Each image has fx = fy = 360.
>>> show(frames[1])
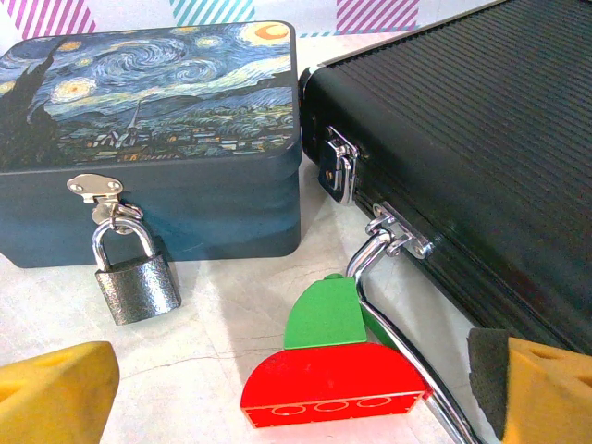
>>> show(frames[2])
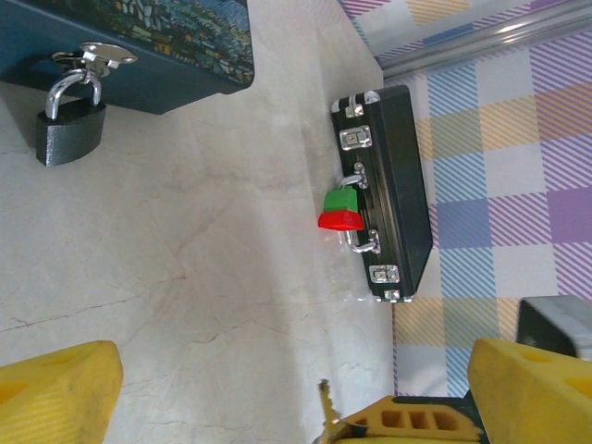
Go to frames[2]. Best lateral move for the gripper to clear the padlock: right.
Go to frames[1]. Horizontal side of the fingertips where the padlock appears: left
